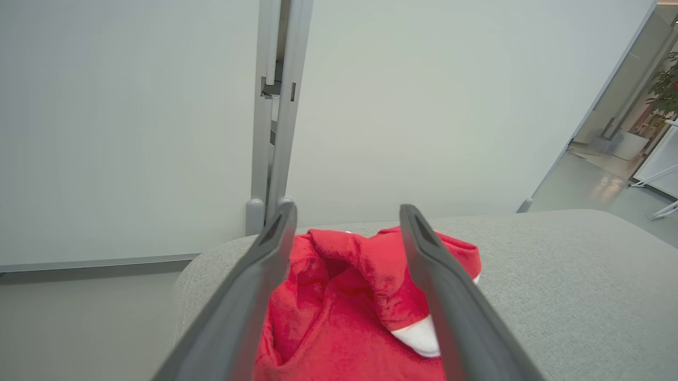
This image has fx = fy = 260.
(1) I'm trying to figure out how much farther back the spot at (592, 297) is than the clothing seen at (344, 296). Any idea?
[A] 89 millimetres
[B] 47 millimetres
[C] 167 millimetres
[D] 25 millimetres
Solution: C
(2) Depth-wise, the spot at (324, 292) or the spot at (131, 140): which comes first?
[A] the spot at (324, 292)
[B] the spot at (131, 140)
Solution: A
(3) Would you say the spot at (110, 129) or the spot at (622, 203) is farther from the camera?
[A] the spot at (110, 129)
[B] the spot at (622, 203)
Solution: B
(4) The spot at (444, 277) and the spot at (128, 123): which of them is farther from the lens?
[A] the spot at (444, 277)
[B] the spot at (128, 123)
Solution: B
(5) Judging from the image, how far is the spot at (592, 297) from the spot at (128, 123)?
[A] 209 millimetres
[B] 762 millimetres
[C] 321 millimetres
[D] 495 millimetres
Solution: B
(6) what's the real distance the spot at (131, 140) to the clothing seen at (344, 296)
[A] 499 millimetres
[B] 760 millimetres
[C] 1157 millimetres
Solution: A
